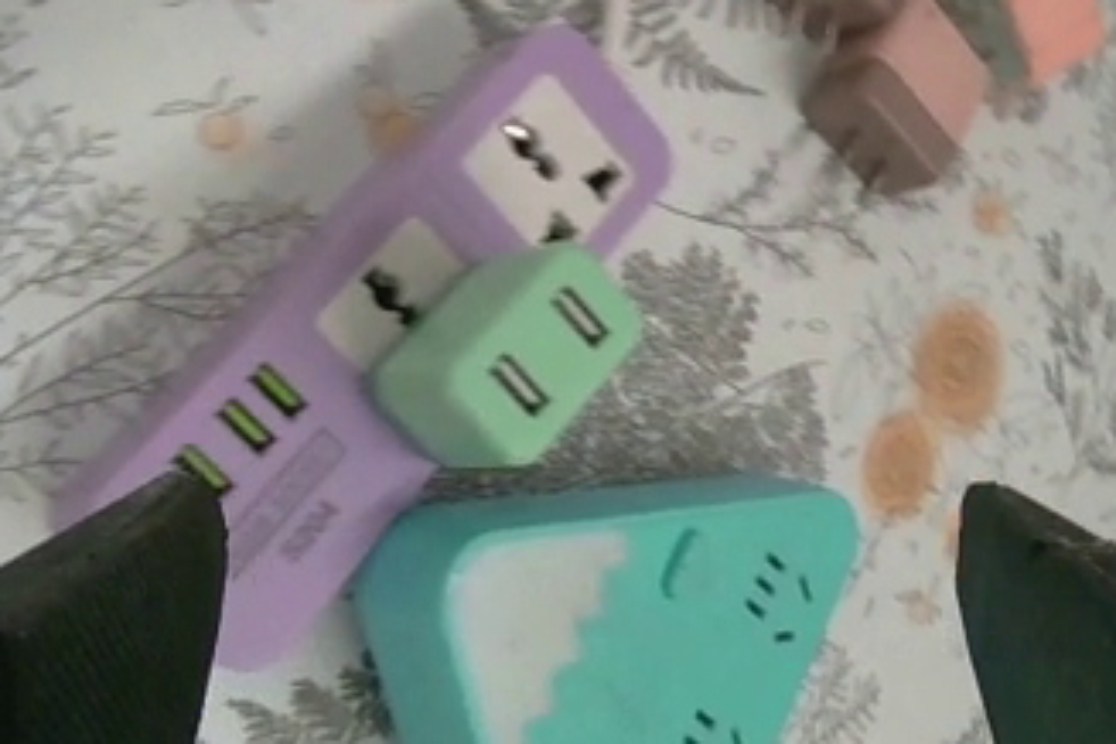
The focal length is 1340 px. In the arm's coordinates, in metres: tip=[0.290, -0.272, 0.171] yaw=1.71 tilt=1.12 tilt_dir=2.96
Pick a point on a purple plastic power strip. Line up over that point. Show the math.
Purple plastic power strip: at (537, 155)
Where the gripper would land: (182, 524)
Offset right in the picture ≈ 0.068 m
Offset up in the picture ≈ 0.083 m
Picture right, in the arm's axes = (cos(yaw), sin(yaw)) = (cos(1.71), sin(1.71)) = (-0.139, 0.990)
Picture up, in the arm's axes = (-sin(yaw), cos(yaw)) = (-0.990, -0.139)
Move = offset right × picture right + offset up × picture up = 0.068 × (-0.139, 0.990) + 0.083 × (-0.990, -0.139) = (-0.092, 0.056) m
Target = tip + move = (0.290, -0.272) + (-0.092, 0.056) = (0.198, -0.216) m
Length of the move = √((-0.092)² + 0.056²) = 0.108 m
Already lined up (within 0.02 m)? 0.108 ≥ 0.02, so no
